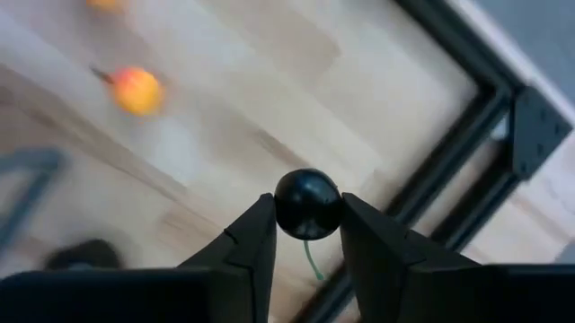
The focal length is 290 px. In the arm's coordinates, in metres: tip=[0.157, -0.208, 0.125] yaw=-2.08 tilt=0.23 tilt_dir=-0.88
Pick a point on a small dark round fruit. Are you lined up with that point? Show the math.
Small dark round fruit: at (306, 199)
Where the gripper would land: (314, 210)
Gap right in the image: about -0.004 m
Gap up in the image: about 0.007 m
Image right, in the arm's axes = (cos(yaw), sin(yaw)) = (cos(-2.08), sin(-2.08)) = (-0.487, -0.873)
Image up, in the arm's axes = (-sin(yaw), cos(yaw)) = (0.873, -0.487)
Move = gap right * image right + gap up * image up = -0.004 * (-0.487, -0.873) + 0.007 * (0.873, -0.487) = (0.008, 0.000) m
Target = tip + move = (0.157, -0.208) + (0.008, 0.000) = (0.165, -0.208) m
Length of the move = sqrt(0.008^2 + 0.000^2) = 0.008 m
Lined up (within 0.02 m)? 0.008 < 0.02, so yes
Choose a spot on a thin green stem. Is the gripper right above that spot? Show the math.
Thin green stem: at (311, 260)
Where the gripper would land: (314, 210)
Gap right in the image: about 0.024 m
Gap up in the image: about -0.093 m
Image right, in the arm's axes = (cos(yaw), sin(yaw)) = (cos(-2.08), sin(-2.08)) = (-0.487, -0.873)
Image up, in the arm's axes = (-sin(yaw), cos(yaw)) = (0.873, -0.487)
Move = gap right * image right + gap up * image up = 0.024 * (-0.487, -0.873) + (-0.093) * (0.873, -0.487) = (-0.093, 0.024) m
Target = tip + move = (0.157, -0.208) + (-0.093, 0.024) = (0.064, -0.184) m
Length of the move = sqrt((-0.093)^2 + 0.024^2) = 0.096 m
Lined up (within 0.02 m)? 0.096 >= 0.02, so no
